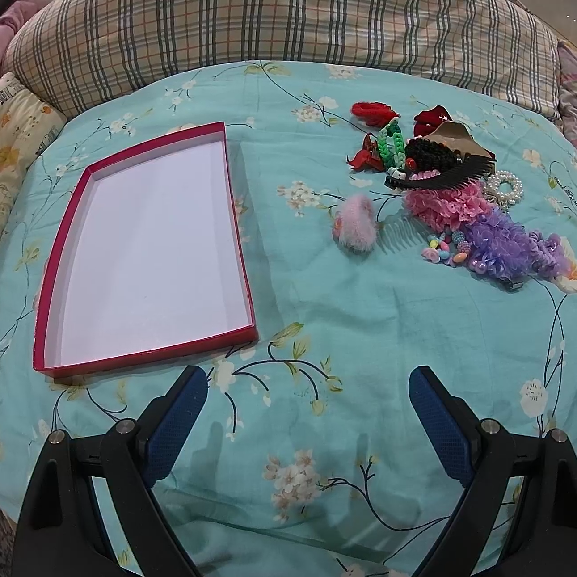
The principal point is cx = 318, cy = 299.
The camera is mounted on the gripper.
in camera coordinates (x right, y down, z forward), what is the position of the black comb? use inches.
(6.9, -5.2, 8.9)
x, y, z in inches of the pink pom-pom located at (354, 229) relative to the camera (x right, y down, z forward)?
(1.6, -2.2, 9.0)
